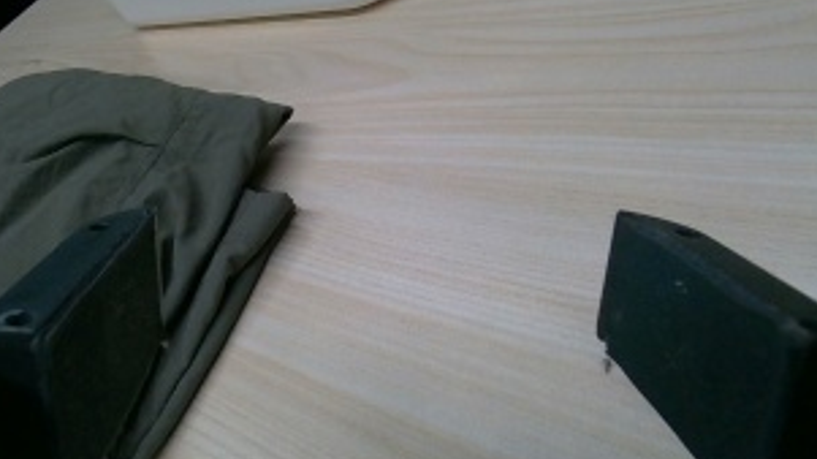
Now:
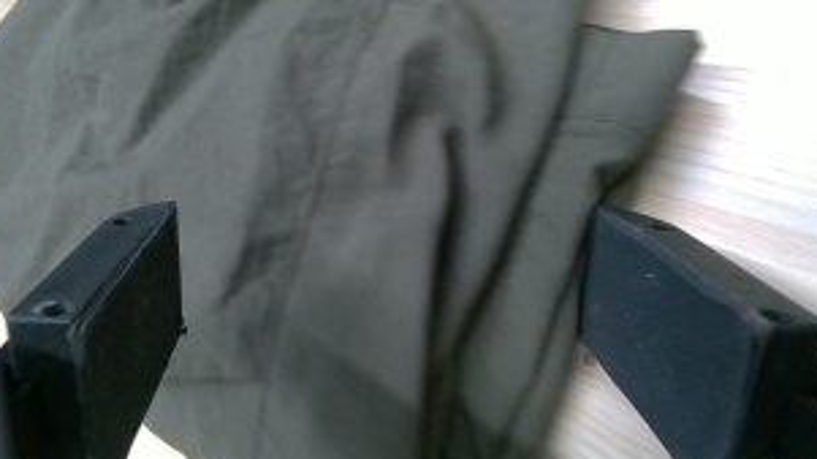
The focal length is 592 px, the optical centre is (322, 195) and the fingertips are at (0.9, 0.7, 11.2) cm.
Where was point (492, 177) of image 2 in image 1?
[183, 262]
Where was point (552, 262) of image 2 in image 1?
[207, 307]
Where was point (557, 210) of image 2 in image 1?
[212, 280]
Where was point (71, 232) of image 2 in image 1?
out of view
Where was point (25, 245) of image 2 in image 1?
out of view
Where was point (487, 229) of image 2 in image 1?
[176, 289]
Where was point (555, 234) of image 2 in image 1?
[210, 293]
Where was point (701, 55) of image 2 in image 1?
[296, 204]
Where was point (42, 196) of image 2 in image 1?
out of view
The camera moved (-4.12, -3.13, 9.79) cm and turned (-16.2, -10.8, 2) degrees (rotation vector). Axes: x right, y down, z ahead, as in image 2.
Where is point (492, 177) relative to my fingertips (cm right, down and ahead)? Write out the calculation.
Same point in image 1: (183, 262)
Lens distortion: small
With the camera's turn undone = (183, 262) rotated by (16.2, 10.8, -2) degrees = (297, 96)
Shift in x = 297 - 492 = -195 px
Pixels from centre = 297 - 322 = -25 px
Depth = (focal length · move right - pixels from centre · move ahead) / shift = (592 · (-4.12) - (-25) · 9.79) / (-195) = (-2439.04 - (-244.75)) / (-195) = -2194.29 / (-195) = 11.3 cm
Right of the camera = (x - centre x) · depth / focal length = (492 - 322) · 11.3 / 592 = 3.2 cm
Down from the camera = (y - centre y) · depth / focal length = (177 - 195) · 11.3 / 592 = -0.3 cm
Offset = (right, down, depth) - fingertips = (3.2, -0.3, 11.3) - (0.9, 0.7, 11.2) = (2.3, -1.0, 0.1) cm
If I closed now, would that point be between the fingertips? maybe
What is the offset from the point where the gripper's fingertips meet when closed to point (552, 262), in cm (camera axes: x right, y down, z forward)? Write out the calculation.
Same point in image 1: (207, 307)
Lens distortion: small
With the camera's turn undone = (207, 307) rotated by (16.2, 10.8, -2) degrees = (322, 139)
Shift in x = 322 - 552 = -230 px
Pixels from centre = 322 - 322 = 0 px
Depth = (focal length · move right - pixels from centre · move ahead) / shift = (592 · (-4.12) - 0 · 9.79) / (-230) = (-2439.04 - 0) / (-230) = -2439.04 / (-230) = 10.6 cm
Right of the camera = (x - centre x) · depth / focal length = (552 - 322) · 10.6 / 592 = 4.1 cm
Down from the camera = (y - centre y) · depth / focal length = (262 - 195) · 10.6 / 592 = 1.2 cm
Offset = (right, down, depth) - fingertips = (4.1, 1.2, 10.6) - (0.9, 0.7, 11.2) = (3.2, 0.5, -0.6) cm
If I closed now, would that point be between the fingertips? maybe
